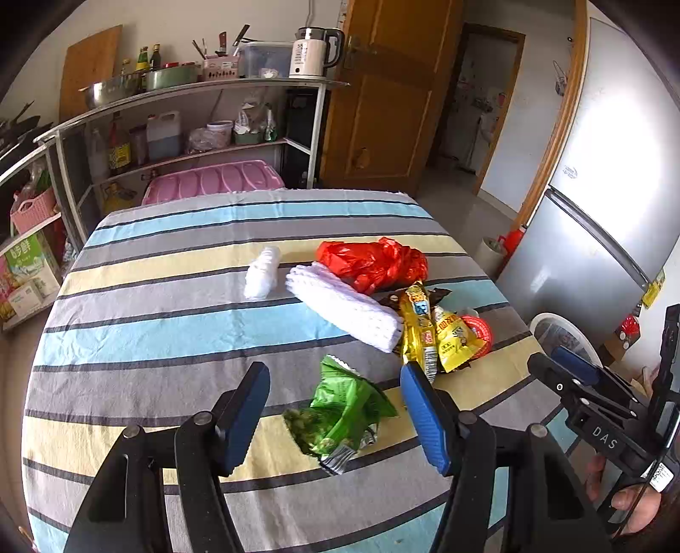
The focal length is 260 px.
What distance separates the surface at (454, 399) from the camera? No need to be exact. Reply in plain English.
20 centimeters, roughly.
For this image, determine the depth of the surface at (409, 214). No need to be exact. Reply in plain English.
42 centimeters from the camera.
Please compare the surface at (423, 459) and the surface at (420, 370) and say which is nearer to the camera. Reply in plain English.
The surface at (420, 370) is closer.
